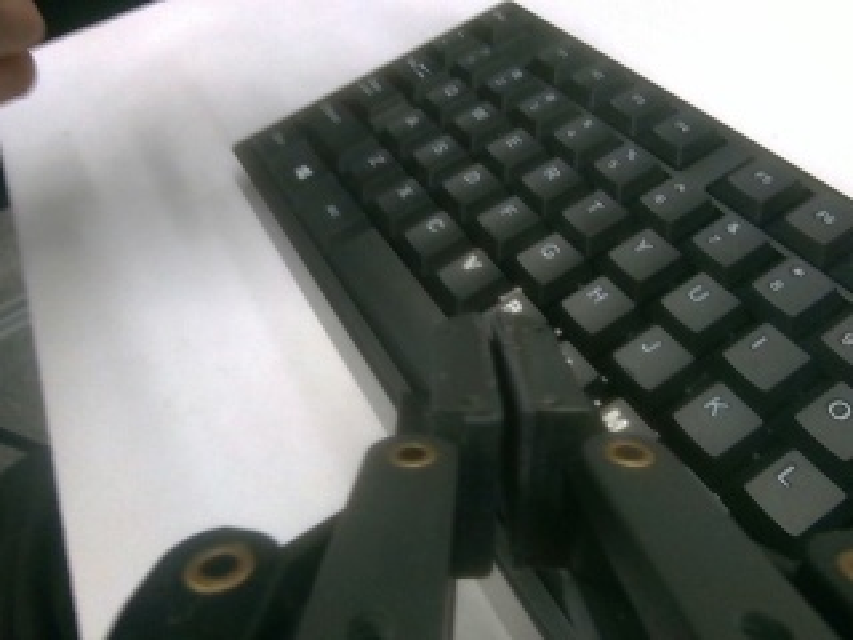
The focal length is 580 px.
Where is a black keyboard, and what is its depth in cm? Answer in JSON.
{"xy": [502, 180], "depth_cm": 17.2}
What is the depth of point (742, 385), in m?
0.123
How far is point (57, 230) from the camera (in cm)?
22.1
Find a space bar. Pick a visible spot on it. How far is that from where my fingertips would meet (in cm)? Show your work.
Where the fingertips would meet: pixel (481, 364), depth: about 11.2 cm
Space bar: pixel (401, 310), depth: about 15.2 cm
Forward = object depth - fingertip depth = 15.2 - 11.2 = 4.0 cm
Right of the fingertips: about -1.8 cm
Down from the fingertips: about -1.1 cm
Distance = sqrt(forward^2 + right^2 + down^2) = sqrt(4.0^2 + (-1.8)^2 + (-1.1)^2) = 4.5 cm
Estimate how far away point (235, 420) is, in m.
0.162
